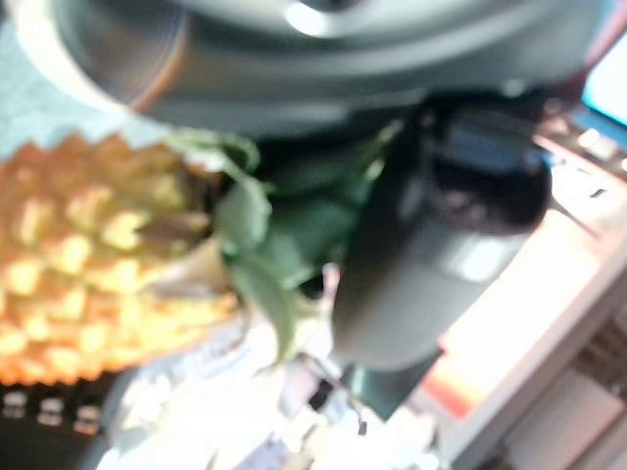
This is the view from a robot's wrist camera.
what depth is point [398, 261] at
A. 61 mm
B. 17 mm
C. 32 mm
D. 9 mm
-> A
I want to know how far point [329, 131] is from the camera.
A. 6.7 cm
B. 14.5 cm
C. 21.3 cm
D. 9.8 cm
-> A
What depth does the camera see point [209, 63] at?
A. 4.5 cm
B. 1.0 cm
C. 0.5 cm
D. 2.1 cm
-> A
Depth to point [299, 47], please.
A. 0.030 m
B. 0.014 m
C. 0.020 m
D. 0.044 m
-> D
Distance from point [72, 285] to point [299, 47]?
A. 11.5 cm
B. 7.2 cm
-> A
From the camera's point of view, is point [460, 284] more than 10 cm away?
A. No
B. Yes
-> A
